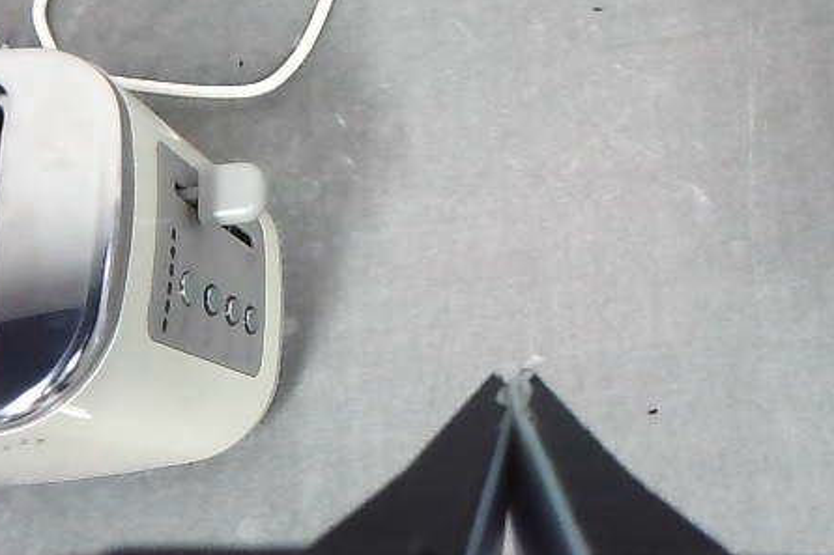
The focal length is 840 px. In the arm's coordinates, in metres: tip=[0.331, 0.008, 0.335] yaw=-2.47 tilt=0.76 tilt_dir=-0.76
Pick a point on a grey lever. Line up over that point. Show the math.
Grey lever: pixel (227, 189)
Spot straight below the gripper: (596, 511)
Gap right in the picture ~ -0.147 m
Gap up in the picture ~ 0.120 m
Picture right, in the arm's axes = (cos(yaw), sin(yaw)) = (cos(-2.47), sin(-2.47)) = (-0.783, -0.622)
Picture up, in the arm's axes = (-sin(yaw), cos(yaw)) = (0.622, -0.783)
Move = gap right * picture right + gap up * picture up = -0.147 * (-0.783, -0.622) + 0.120 * (0.622, -0.783) = (0.190, -0.003) m
Target = tip + move = (0.331, 0.008) + (0.190, -0.003) = (0.521, 0.005) m
Length of the move = sqrt(0.190**2 + (-0.003)**2) = 0.190 m
Lined up before moving (within 0.02 m)? 0.190 >= 0.02, so no
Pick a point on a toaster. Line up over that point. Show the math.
Toaster: pixel (85, 288)
Spot straight below the gripper: (596, 511)
Gap right in the picture ~ -0.173 m
Gap up in the picture ~ 0.063 m
Picture right, in the arm's axes = (cos(yaw), sin(yaw)) = (cos(-2.47), sin(-2.47)) = (-0.783, -0.622)
Picture up, in the arm's axes = (-sin(yaw), cos(yaw)) = (0.622, -0.783)
Move = gap right * picture right + gap up * picture up = -0.173 * (-0.783, -0.622) + 0.063 * (0.622, -0.783) = (0.175, 0.058) m
Target = tip + move = (0.331, 0.008) + (0.175, 0.058) = (0.506, 0.066) m
Length of the move = sqrt(0.175**2 + 0.058**2) = 0.184 m
Lined up before moving (within 0.02 m)? 0.184 >= 0.02, so no
